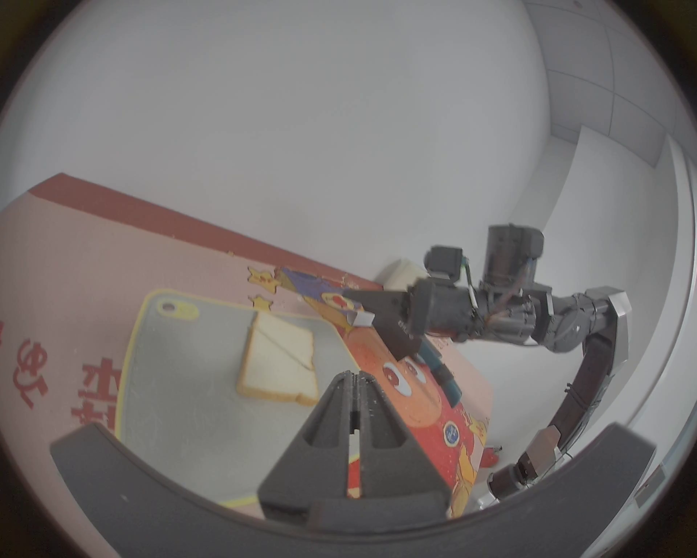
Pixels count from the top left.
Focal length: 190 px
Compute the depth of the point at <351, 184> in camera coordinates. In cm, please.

44.5 cm

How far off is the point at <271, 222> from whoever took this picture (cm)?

41.0 cm

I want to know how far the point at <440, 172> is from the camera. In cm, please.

54.0 cm

